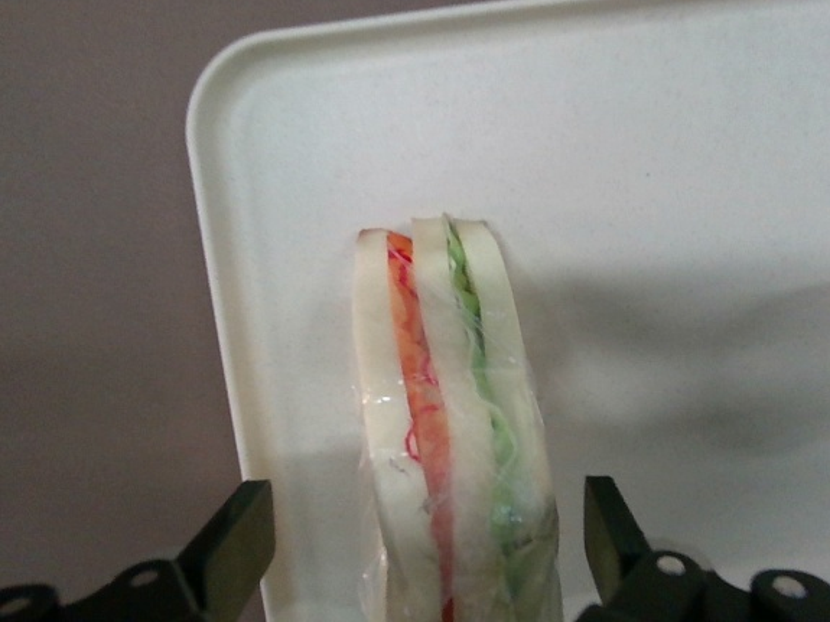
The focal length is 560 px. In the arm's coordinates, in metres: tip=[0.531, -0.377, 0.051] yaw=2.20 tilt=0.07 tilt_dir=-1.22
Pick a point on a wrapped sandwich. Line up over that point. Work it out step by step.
Wrapped sandwich: at (455, 422)
Going straight down, the gripper lands at: (424, 463)
Offset right in the image: about 0.011 m
Offset up in the image: about 0.018 m
Image right, in the arm's axes = (cos(yaw), sin(yaw)) = (cos(2.20), sin(2.20)) = (-0.589, 0.808)
Image up, in the arm's axes = (-sin(yaw), cos(yaw)) = (-0.808, -0.589)
Move = offset right * image right + offset up * image up = 0.011 * (-0.589, 0.808) + 0.018 * (-0.808, -0.589) = (-0.021, -0.002) m
Target = tip + move = (0.531, -0.377) + (-0.021, -0.002) = (0.510, -0.379) m
Distance to move = sqrt((-0.021)^2 + (-0.002)^2) = 0.021 m
Lined up before moving (within 0.02 m)? 0.021 >= 0.02, so no
